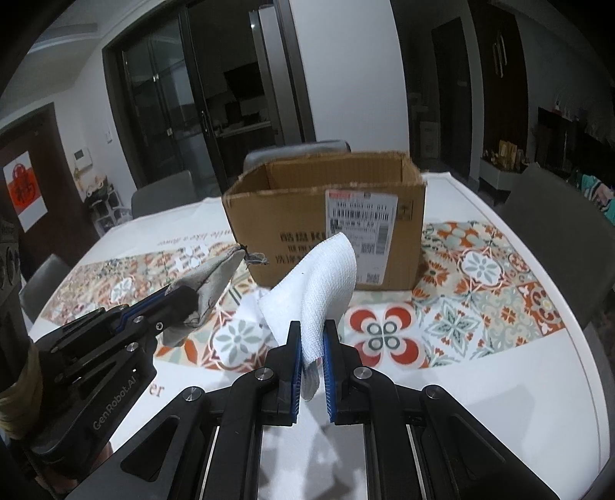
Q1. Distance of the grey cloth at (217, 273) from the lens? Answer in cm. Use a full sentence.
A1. In this image, the depth of the grey cloth at (217, 273) is roughly 14.9cm.

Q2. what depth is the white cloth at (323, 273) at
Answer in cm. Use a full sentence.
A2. The depth of the white cloth at (323, 273) is 13.7cm.

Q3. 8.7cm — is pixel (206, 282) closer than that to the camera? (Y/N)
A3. N

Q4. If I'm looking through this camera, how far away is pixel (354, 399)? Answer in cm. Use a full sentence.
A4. Pixel (354, 399) appears at a camera distance of 7.2cm.

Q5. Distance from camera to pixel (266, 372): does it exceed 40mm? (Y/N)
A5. Y

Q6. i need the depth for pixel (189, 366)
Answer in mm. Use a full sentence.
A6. The depth of pixel (189, 366) is 257mm.

